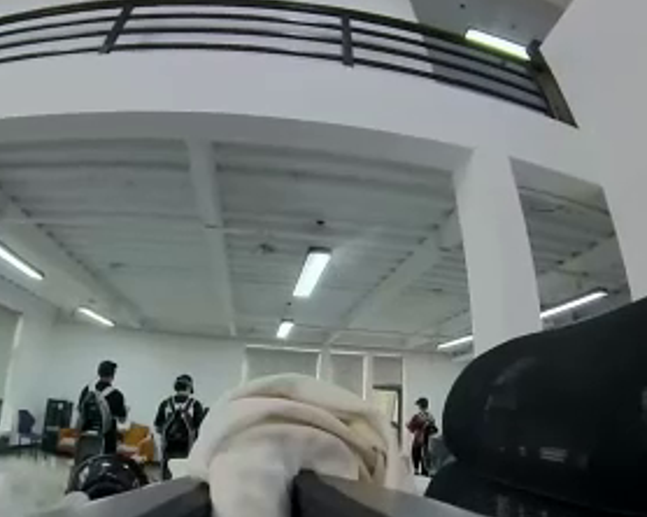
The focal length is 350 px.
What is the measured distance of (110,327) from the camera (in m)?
5.21

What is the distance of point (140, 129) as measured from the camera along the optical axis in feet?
5.19

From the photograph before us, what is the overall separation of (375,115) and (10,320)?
21.624 ft

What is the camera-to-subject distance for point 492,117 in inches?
77.16

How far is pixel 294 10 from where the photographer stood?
225.0 cm

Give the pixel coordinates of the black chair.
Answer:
(641, 399)

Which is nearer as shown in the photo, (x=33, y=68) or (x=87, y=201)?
(x=33, y=68)

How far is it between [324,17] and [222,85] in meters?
1.21

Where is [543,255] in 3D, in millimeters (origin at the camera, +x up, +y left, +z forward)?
(74, -2206, 3334)

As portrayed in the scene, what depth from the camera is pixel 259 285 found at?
4.36m

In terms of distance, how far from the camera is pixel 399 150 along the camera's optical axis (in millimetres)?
1818

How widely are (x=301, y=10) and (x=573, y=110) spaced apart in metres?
2.00

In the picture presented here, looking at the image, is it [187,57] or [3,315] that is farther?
[3,315]

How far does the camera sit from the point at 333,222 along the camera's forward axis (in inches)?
117.78

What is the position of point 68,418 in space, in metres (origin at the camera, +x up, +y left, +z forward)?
(-2.578, 4.153, 4.465)

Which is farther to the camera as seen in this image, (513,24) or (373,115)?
(513,24)

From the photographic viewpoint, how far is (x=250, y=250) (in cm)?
344.8

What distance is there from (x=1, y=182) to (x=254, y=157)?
7.183 ft
